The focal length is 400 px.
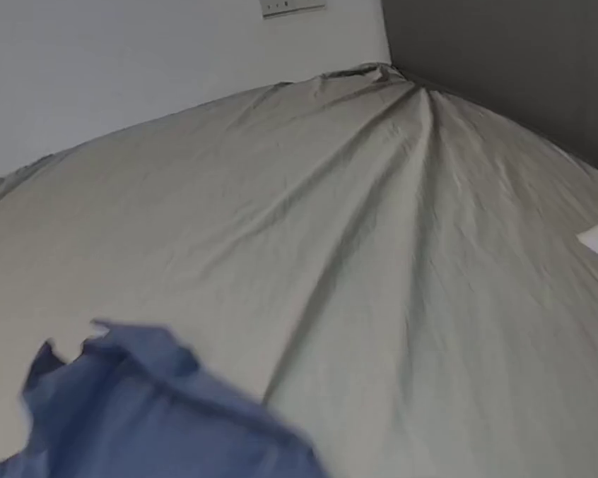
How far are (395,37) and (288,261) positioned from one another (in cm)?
91.5

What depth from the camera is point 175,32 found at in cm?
100.2

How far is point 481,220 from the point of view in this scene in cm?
40.1

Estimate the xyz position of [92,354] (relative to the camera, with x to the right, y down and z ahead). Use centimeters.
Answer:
(-17.1, 8.7, 29.2)

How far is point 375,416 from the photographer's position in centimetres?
23.1

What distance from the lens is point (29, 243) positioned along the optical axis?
565 millimetres

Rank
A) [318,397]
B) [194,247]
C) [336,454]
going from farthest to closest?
[194,247]
[318,397]
[336,454]

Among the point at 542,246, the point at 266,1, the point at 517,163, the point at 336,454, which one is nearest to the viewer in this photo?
the point at 336,454

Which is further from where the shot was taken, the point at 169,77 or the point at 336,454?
the point at 169,77

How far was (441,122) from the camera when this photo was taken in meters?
0.67

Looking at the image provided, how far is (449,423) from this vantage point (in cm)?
21.8

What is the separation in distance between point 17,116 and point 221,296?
1069mm

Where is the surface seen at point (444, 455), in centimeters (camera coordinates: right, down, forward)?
(8.8, 12.2, 20.0)

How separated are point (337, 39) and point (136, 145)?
2.092 ft

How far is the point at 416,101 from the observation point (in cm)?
79.6

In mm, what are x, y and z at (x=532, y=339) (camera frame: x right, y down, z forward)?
(176, 65, 263)

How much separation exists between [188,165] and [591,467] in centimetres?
66.8

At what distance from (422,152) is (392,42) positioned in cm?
67.2

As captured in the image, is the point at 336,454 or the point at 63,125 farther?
the point at 63,125

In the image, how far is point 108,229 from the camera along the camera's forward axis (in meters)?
0.53

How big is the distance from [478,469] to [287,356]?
155 millimetres

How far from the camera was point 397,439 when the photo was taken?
21.4 cm

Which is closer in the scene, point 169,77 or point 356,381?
point 356,381
